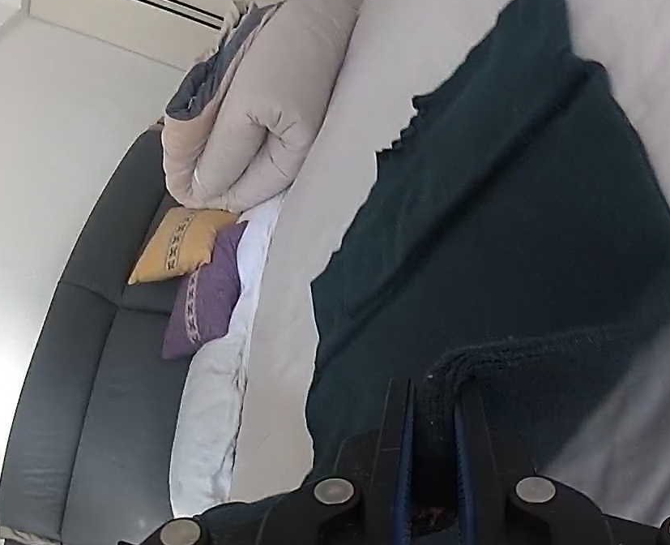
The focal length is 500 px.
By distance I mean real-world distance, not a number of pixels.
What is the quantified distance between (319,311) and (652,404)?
1.780ft

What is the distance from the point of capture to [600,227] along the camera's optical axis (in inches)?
9.67

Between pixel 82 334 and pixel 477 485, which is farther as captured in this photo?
pixel 82 334

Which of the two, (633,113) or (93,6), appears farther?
(93,6)

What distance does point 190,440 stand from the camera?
1.36 meters

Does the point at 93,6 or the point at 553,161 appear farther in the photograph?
the point at 93,6

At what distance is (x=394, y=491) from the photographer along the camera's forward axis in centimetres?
8.3

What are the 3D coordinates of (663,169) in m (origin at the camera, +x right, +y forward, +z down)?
(0.168, 0.214, -0.055)

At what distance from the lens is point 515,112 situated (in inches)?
13.84

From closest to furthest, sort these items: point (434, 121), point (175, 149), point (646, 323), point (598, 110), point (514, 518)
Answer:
1. point (514, 518)
2. point (646, 323)
3. point (598, 110)
4. point (434, 121)
5. point (175, 149)

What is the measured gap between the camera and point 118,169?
227.4cm

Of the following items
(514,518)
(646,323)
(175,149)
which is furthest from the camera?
(175,149)

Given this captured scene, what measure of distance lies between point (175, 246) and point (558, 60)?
1.70 metres

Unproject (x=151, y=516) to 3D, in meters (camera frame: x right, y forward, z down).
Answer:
(-0.698, 1.568, 0.861)

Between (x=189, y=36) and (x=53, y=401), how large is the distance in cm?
217.9

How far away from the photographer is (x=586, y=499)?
0.07 meters

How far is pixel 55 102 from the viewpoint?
245.9cm

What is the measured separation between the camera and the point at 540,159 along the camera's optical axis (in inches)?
12.50

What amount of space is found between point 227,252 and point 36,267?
1152mm

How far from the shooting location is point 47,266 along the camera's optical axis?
210.6 centimetres

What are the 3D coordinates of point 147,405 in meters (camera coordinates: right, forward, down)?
(-0.720, 1.745, 0.491)

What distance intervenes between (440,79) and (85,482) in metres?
1.79

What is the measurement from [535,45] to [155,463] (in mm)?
1773
